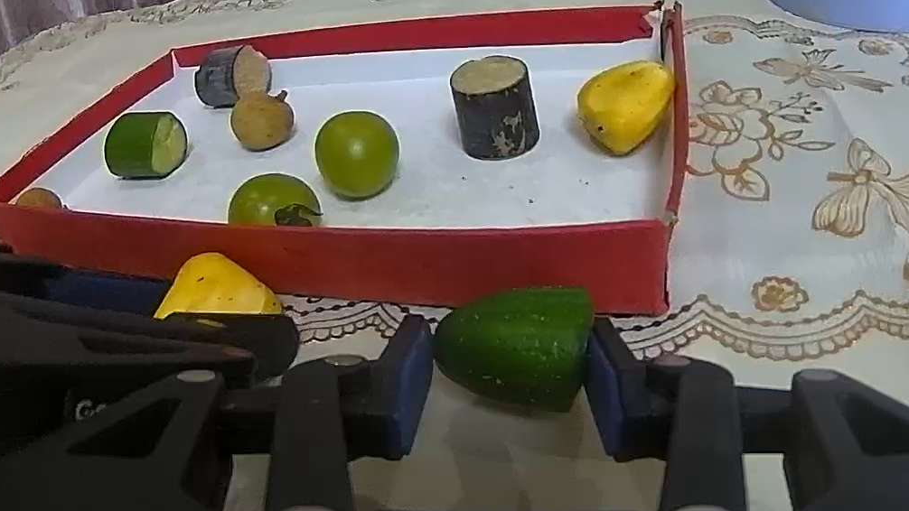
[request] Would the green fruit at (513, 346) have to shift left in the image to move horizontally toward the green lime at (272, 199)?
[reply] Yes.
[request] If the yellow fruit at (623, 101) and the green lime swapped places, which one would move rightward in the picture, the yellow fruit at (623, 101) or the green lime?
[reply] The green lime.
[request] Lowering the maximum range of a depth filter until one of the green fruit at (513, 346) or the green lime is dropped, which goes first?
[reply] The green lime.
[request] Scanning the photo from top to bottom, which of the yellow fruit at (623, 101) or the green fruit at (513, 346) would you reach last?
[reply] The green fruit.
